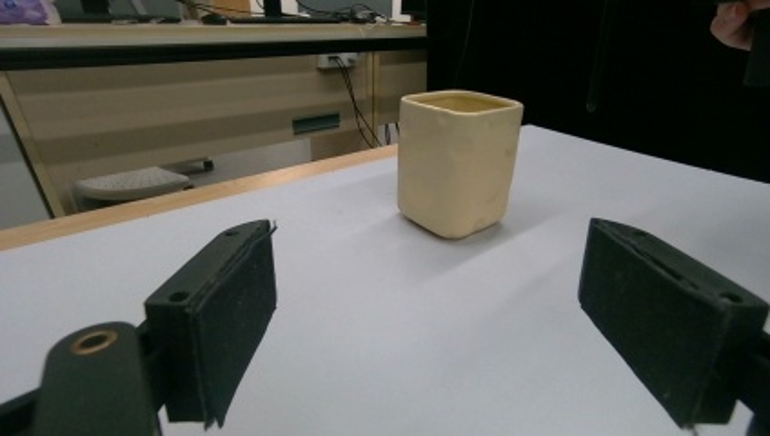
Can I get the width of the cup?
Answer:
96 mm.
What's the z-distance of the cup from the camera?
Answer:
285 mm.
